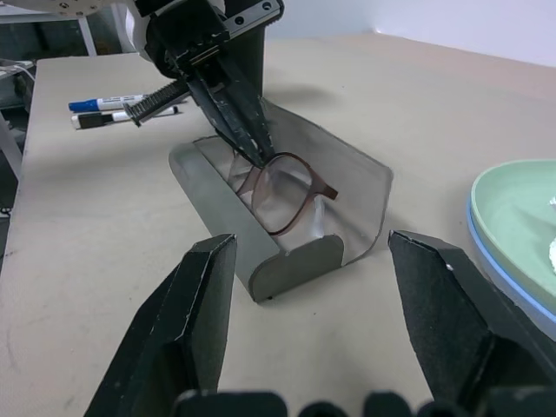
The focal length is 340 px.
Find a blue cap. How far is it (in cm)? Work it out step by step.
Position in the image: (89, 104)
Opposite edges: (69, 107), (97, 104)
Span in pixels = sqrt((97 - 69)^2 + (107 - 104)^2) = 28 px
Physical span ≈ 2.8 cm
Depth = focal length * physical span / span in pixels = 340 * 2.8 / 28 = 34.0 cm
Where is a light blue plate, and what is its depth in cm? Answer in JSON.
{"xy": [545, 321], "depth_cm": 14.5}
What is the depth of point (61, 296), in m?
0.180
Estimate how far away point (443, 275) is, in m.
0.073
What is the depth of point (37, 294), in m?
0.180
